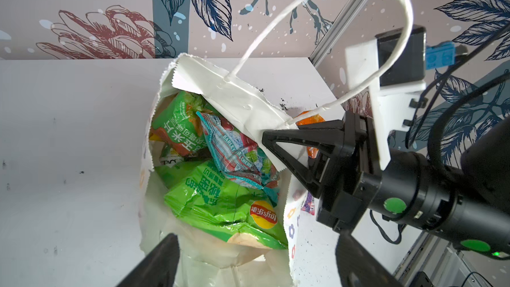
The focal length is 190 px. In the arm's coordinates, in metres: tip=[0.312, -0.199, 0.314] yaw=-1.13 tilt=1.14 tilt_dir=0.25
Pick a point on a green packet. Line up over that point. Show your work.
Green packet: pixel (228, 209)
Going straight down, the gripper lands at: (184, 273)
Gap right in the picture: about 0.019 m
Gap up in the picture: about 0.050 m
Picture right, in the arm's axes = (cos(yaw), sin(yaw)) = (cos(-1.13), sin(-1.13)) = (0.427, -0.904)
Picture up, in the arm's axes = (-sin(yaw), cos(yaw)) = (0.904, 0.427)
Move = gap right * picture right + gap up * picture up = 0.019 * (0.427, -0.904) + 0.050 * (0.904, 0.427) = (0.053, 0.004) m
Target = tip + move = (0.312, -0.199) + (0.053, 0.004) = (0.365, -0.195) m
Distance to move = sqrt(0.053^2 + 0.004^2) = 0.053 m
Lined up before moving (within 0.02 m)? 0.053 >= 0.02, so no
